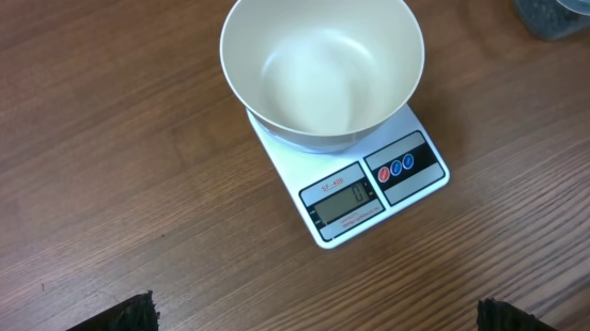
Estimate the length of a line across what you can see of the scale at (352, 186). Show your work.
Physical size: about 14.9 cm
Edges: (284, 184), (413, 114)
Apparent size = sqrt((413 - 284)^2 + (184 - 114)^2) = 147 px
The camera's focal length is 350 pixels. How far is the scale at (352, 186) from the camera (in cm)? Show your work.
Depth = focal length * physical size / apparent size = 350 * 14.9 / 147 = 35.5 cm
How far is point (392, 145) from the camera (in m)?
0.346
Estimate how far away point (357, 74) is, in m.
0.351
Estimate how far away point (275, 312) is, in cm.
32.0
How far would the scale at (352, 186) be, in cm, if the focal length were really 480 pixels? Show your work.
Depth = focal length * physical size / apparent size = 480 * 14.9 / 147 = 48.7 cm
